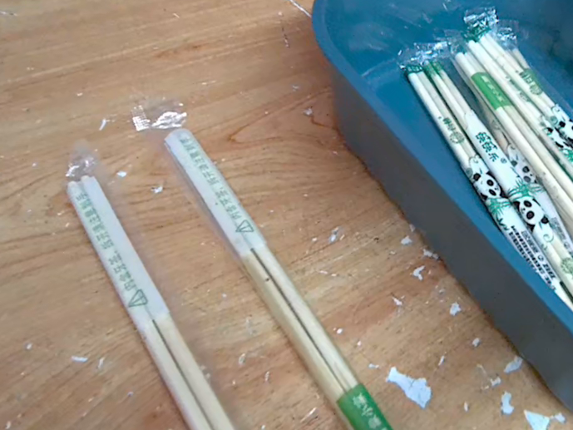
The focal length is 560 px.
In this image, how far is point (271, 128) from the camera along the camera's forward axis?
0.30 meters

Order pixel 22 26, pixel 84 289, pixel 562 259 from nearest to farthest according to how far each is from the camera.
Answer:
pixel 562 259, pixel 84 289, pixel 22 26

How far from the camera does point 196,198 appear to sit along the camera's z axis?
281 millimetres

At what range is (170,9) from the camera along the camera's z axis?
1.175ft

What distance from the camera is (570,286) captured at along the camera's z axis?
0.23 metres

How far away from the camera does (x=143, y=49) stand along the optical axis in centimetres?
33.9

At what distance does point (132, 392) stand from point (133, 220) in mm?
72

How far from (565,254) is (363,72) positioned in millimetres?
145

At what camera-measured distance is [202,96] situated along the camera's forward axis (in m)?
0.32

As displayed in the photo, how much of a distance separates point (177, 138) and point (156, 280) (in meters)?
0.07

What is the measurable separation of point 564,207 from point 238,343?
158mm

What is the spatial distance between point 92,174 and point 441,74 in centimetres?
17.8

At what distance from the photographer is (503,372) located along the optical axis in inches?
8.74

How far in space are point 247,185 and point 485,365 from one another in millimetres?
135

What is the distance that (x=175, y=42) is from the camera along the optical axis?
1.123ft

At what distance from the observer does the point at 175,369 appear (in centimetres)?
23.5

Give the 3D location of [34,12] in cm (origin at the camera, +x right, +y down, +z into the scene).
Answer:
(-12.5, -10.2, 35.7)

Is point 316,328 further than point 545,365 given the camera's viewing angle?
Yes

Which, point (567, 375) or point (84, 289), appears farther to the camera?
point (84, 289)

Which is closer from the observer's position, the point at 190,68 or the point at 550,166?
the point at 550,166

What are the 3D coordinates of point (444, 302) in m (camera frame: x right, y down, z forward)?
(0.069, 0.037, 0.243)

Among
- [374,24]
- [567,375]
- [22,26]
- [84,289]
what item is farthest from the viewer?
[22,26]

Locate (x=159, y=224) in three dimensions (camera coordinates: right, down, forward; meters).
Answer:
(-0.049, 0.003, 0.275)
